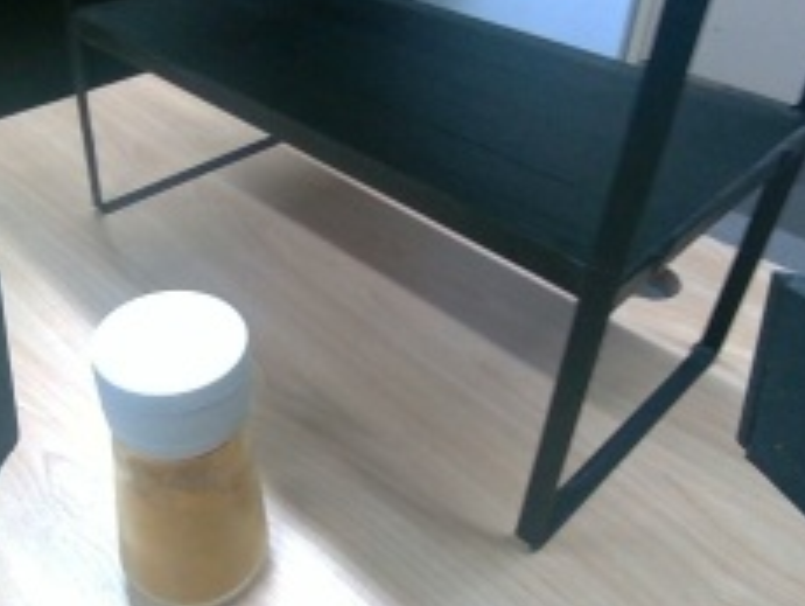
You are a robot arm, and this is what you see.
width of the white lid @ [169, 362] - 6 cm
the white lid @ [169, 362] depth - 31 cm
